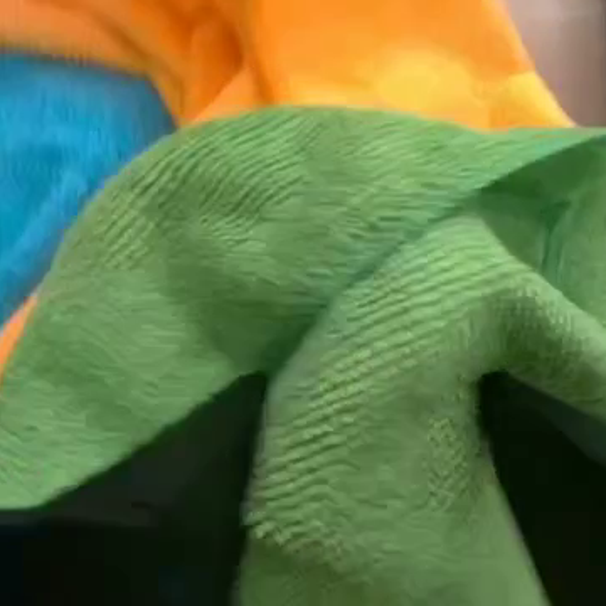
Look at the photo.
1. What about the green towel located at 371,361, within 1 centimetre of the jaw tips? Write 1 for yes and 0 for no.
0
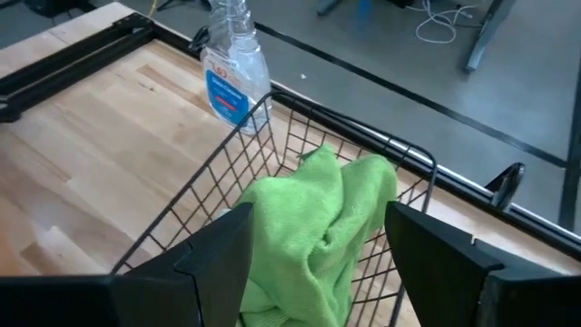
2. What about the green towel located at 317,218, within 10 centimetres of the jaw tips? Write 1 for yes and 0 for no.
0
